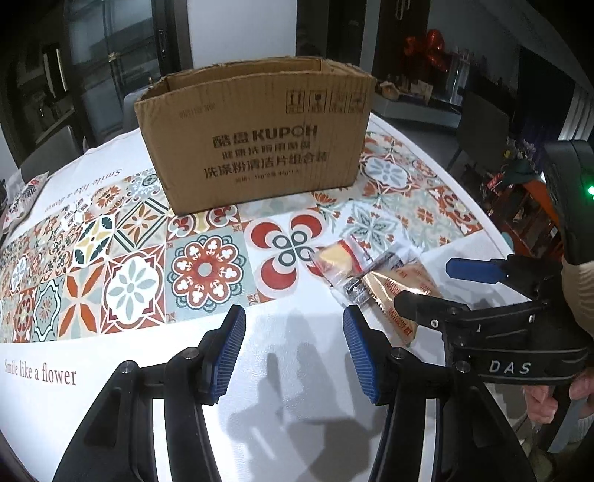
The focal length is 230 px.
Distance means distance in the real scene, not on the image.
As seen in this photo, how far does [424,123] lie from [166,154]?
2.87 metres

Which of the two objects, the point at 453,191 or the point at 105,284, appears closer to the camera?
the point at 105,284

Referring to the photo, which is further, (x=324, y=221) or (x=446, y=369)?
(x=324, y=221)

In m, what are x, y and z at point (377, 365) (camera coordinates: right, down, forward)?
(0.030, 0.041, 0.072)

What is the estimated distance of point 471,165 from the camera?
4.804 feet

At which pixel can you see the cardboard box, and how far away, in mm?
(256, 134), 195 mm

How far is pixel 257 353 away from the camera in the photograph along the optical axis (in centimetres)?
17.1

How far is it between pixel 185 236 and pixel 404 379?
0.806ft

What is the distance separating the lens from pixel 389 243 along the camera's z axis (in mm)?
239

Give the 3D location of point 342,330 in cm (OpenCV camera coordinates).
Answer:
(4.1, 6.6, 18.4)

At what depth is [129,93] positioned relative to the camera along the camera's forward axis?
0.43m

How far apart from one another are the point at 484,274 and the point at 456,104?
11.894 feet

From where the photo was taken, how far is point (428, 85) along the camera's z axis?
5.525 feet

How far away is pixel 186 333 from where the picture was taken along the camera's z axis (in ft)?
0.58

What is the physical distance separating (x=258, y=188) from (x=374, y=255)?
148 millimetres

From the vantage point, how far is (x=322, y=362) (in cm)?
16.7

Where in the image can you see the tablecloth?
[41,373]

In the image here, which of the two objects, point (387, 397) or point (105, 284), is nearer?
point (387, 397)

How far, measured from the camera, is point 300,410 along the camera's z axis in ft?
0.47
